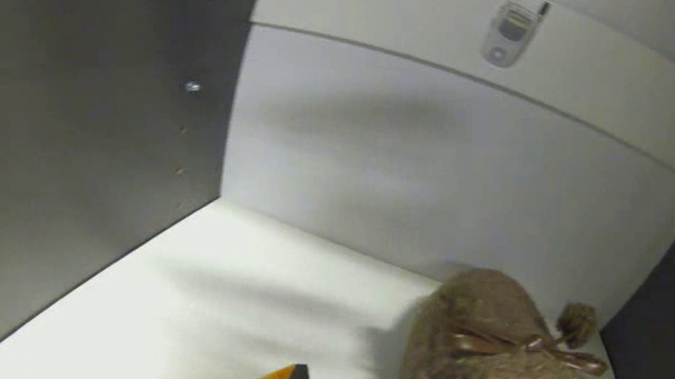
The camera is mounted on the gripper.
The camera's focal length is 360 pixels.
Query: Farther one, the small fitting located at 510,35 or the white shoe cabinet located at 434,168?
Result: As for the small fitting located at 510,35 and the white shoe cabinet located at 434,168, the farther away is the white shoe cabinet.
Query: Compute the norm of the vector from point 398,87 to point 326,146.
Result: The Euclidean distance from point 398,87 to point 326,146 measures 6.5 cm.
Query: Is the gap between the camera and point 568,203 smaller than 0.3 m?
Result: Yes
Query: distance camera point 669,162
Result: The depth of point 669,162 is 15.5 cm.
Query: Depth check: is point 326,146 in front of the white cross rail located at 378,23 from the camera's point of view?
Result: No
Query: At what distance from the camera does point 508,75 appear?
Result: Along the camera's viewing axis, point 508,75 is 18.2 cm out.
